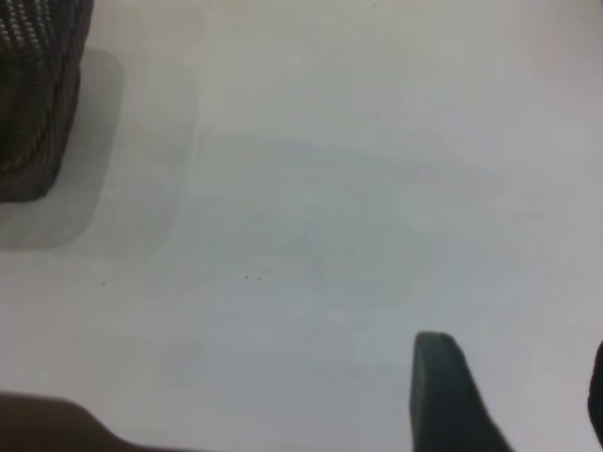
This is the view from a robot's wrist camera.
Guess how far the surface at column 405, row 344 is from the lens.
Roughly 43.7 centimetres from the viewpoint.
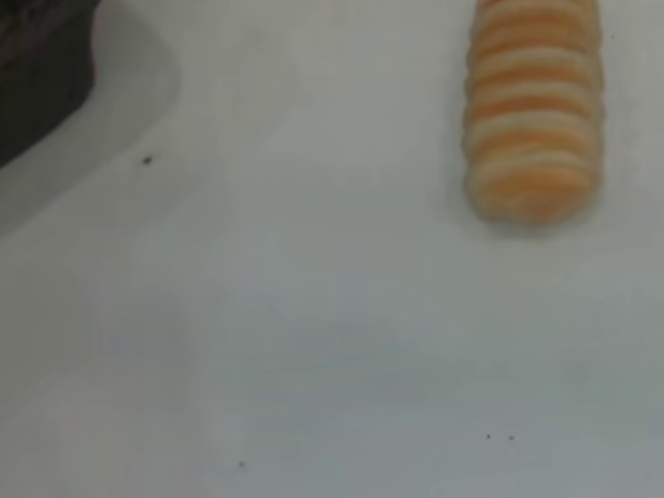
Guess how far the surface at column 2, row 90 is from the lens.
Roughly 51.0 centimetres from the viewpoint.
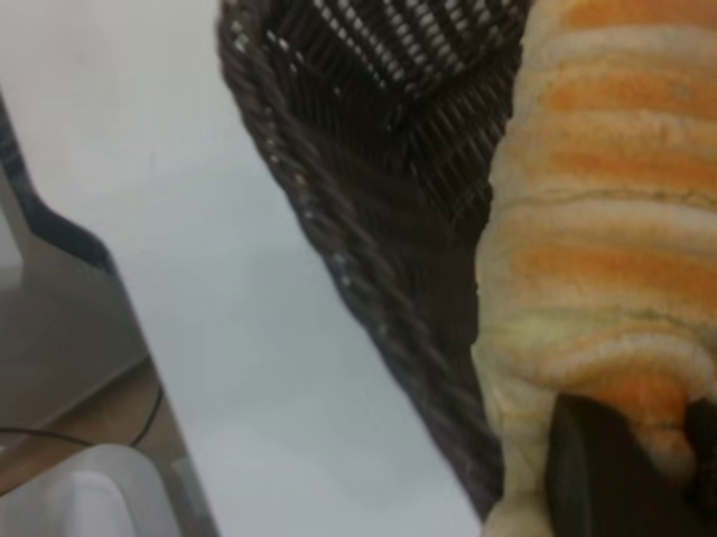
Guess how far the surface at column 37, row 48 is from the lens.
Roughly 38.4 centimetres from the viewpoint.
